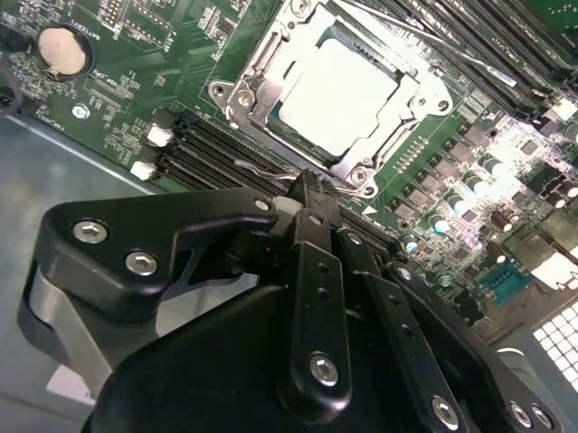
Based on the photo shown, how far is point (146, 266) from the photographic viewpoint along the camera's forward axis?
70 mm

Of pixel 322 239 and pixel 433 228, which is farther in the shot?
pixel 433 228

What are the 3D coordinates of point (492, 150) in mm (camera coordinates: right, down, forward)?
(107, -34, 185)

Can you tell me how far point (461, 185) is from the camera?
0.640 feet

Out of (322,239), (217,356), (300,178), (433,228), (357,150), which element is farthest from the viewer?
(433,228)

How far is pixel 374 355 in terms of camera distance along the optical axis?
8.0cm

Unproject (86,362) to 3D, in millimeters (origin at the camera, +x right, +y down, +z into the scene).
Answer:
(-37, 27, 66)

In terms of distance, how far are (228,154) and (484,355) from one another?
14.2 centimetres

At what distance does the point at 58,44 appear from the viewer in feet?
0.511

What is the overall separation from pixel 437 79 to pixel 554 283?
127 mm

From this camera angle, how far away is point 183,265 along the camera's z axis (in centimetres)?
9.5

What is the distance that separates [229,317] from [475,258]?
0.194 meters

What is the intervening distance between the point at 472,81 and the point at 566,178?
0.236 feet

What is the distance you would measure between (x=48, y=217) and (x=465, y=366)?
102 mm

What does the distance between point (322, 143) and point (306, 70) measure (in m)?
0.035

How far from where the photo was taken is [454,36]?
6.21 inches

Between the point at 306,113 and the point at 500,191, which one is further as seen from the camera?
the point at 500,191

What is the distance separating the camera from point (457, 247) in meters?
0.216

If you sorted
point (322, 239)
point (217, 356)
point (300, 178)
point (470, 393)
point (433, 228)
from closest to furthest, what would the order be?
point (217, 356), point (470, 393), point (322, 239), point (300, 178), point (433, 228)

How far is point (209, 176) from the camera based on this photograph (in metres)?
0.191

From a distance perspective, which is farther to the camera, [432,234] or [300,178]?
[432,234]

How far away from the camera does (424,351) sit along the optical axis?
3.08 inches

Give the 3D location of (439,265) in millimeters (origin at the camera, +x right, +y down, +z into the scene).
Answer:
(95, 32, 222)
